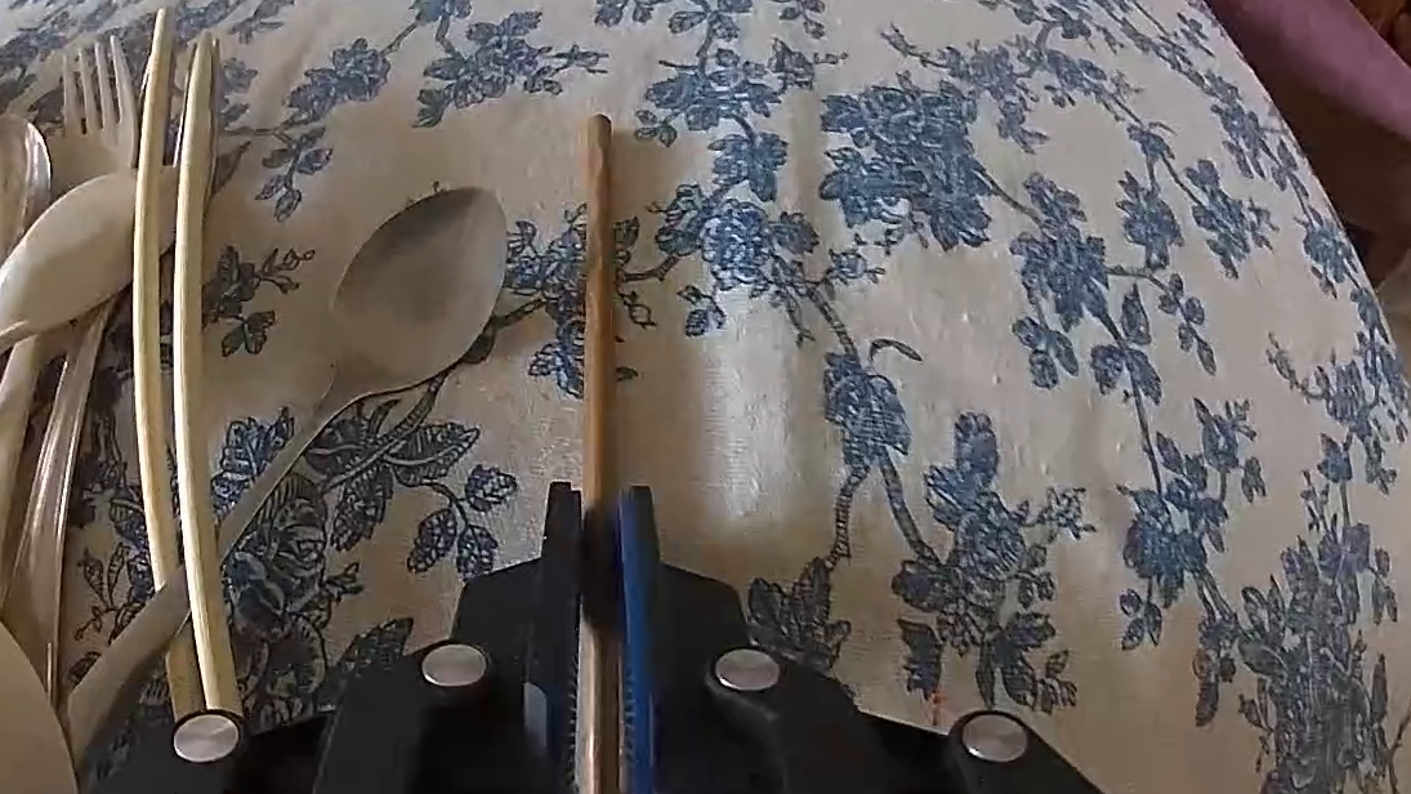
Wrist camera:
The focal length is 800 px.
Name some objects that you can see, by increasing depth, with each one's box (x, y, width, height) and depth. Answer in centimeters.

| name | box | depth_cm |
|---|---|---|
| metal spoon | [64, 188, 444, 578] | 14.7 |
| metal fork | [1, 36, 138, 668] | 17.9 |

